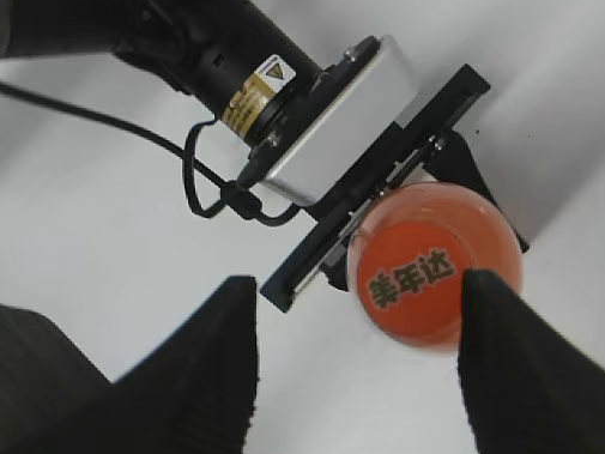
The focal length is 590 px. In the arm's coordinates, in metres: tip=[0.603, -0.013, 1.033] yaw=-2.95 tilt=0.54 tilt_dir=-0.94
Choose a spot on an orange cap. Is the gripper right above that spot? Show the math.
Orange cap: at (406, 277)
Where the gripper would land: (402, 293)
Offset right in the picture ≈ 0.001 m
Offset up in the picture ≈ 0.005 m
Picture right, in the arm's axes = (cos(yaw), sin(yaw)) = (cos(-2.95), sin(-2.95)) = (-0.982, -0.190)
Picture up, in the arm's axes = (-sin(yaw), cos(yaw)) = (0.190, -0.982)
Move = offset right × picture right + offset up × picture up = 0.001 × (-0.982, -0.190) + 0.005 × (0.190, -0.982) = (0.000, -0.005) m
Goal = tip + move = (0.603, -0.013) + (0.000, -0.005) = (0.603, -0.018) m
Distance to move = √(0.000² + (-0.005)²) = 0.005 m
Lined up (within 0.02 m)? 0.005 < 0.02, so yes
